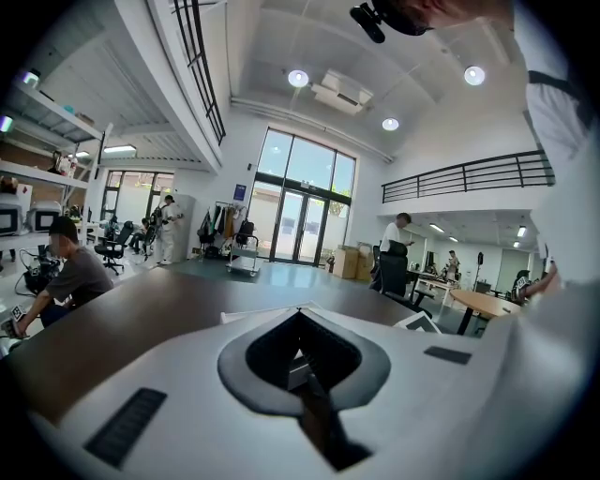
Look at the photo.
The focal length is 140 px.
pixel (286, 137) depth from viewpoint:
4.29 m
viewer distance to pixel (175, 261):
3.00 m
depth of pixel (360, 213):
5.02 m
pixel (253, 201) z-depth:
4.20 m
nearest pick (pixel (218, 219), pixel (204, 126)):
pixel (204, 126)
